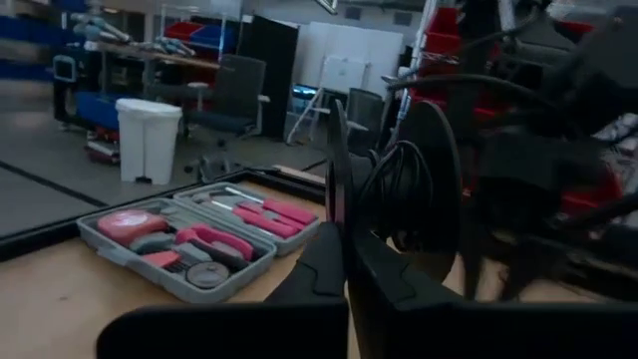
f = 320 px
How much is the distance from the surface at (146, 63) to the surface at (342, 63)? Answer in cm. ~219.9 centimetres
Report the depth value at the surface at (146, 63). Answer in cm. Close to 309.4 centimetres.
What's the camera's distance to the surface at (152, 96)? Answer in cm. The surface at (152, 96) sits about 298.0 centimetres away.
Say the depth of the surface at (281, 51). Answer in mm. Around 3596 millimetres.
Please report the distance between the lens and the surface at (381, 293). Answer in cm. That's 6.7 centimetres.
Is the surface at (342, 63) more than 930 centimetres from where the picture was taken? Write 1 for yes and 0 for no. 0
